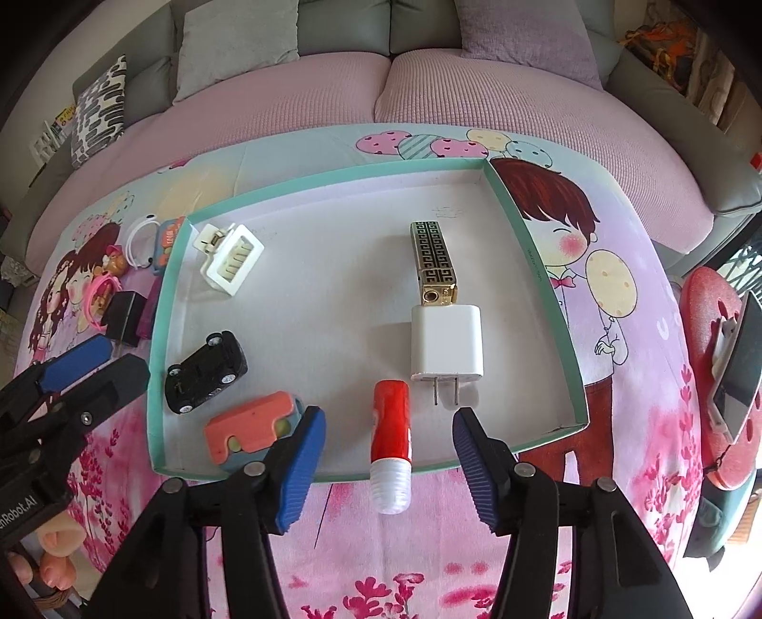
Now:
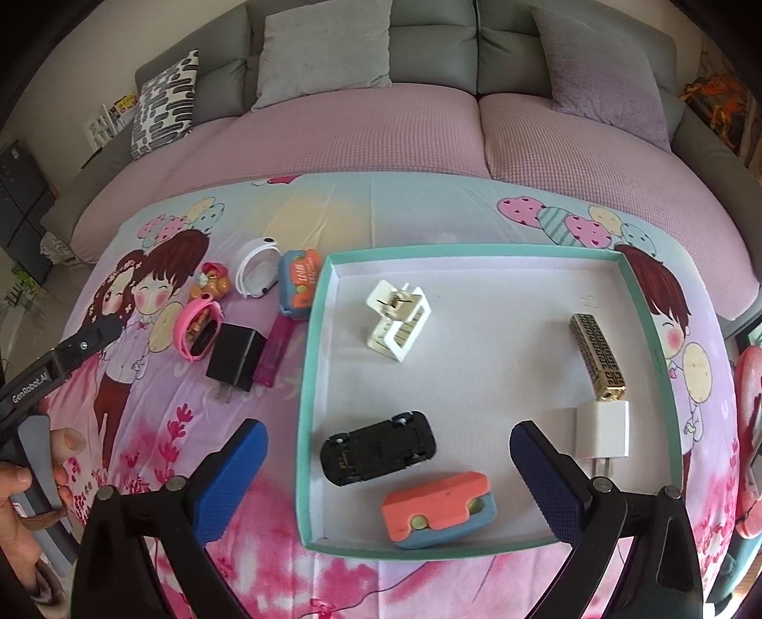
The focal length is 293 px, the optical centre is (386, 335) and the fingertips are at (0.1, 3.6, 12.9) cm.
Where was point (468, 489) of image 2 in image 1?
[272, 408]
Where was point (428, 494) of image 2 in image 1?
[237, 414]
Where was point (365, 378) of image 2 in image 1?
[208, 316]
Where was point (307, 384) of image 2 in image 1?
[159, 327]
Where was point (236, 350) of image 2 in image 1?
[123, 312]
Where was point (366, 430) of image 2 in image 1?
[192, 357]
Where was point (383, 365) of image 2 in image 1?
[221, 302]
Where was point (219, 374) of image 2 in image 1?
[112, 333]
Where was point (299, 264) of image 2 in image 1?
[169, 231]
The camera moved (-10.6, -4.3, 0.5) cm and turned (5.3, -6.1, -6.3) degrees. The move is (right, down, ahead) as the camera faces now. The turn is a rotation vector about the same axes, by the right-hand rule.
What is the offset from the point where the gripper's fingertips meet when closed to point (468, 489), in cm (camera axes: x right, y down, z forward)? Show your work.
In image 1: (272, 408)
Lens distortion: too large to triangulate
Depth ≈ 15.9 cm
Right of the camera ≈ 5.1 cm
Down from the camera ≈ 9.5 cm
Offset = (right, down, depth) - fingertips = (5.1, 9.5, 15.9) - (0.1, 3.6, 12.9) = (5.0, 5.9, 3.0) cm
If I closed now, would that point be between the fingertips? no
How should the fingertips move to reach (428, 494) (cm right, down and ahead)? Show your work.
In image 1: (237, 414)
Lens distortion: too large to triangulate
Depth ≈ 16.1 cm
Right of the camera ≈ 2.6 cm
Down from the camera ≈ 9.8 cm
Offset = (right, down, depth) - fingertips = (2.6, 9.8, 16.1) - (0.1, 3.6, 12.9) = (2.5, 6.2, 3.2) cm
If I closed now, would that point be between the fingertips? no
